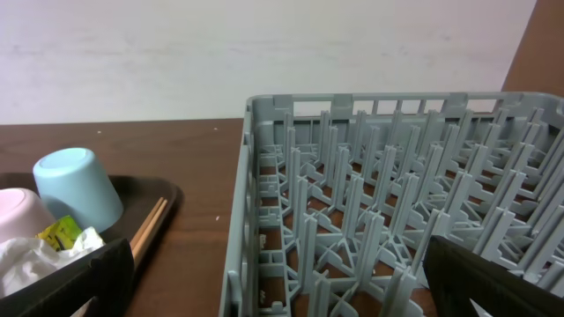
What's the depth to the pale-blue cup located at (75, 189) in inches? Digits only.
11.5
Quick one: lateral offset from the jaws to the pale-blue cup located at (75, 189) in inches?
8.4 left
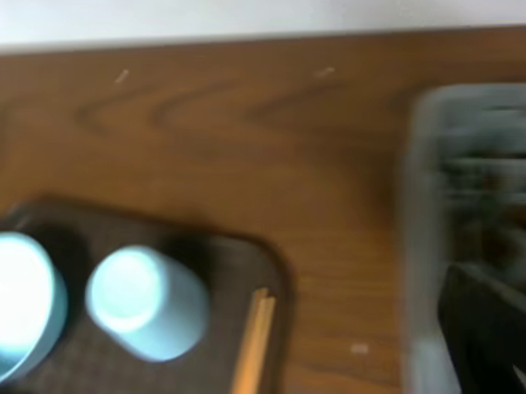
What's the depth to the cup located at (146, 299) in inches? Digits only.
11.9
Quick one: lateral offset from the jaws to the cup located at (146, 299) in inches?
1.6 left
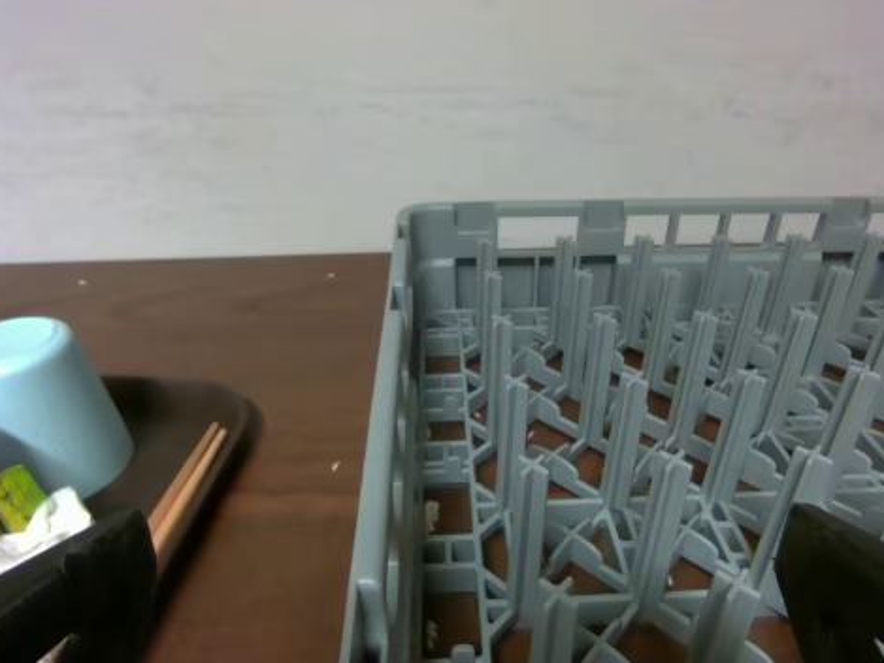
What's the depth to the pale-blue cup located at (31, 424) in inches? Digits only.
11.6
Quick one: lateral offset from the jaws to the chopsticks located at (191, 481) in inches?
5.8 left
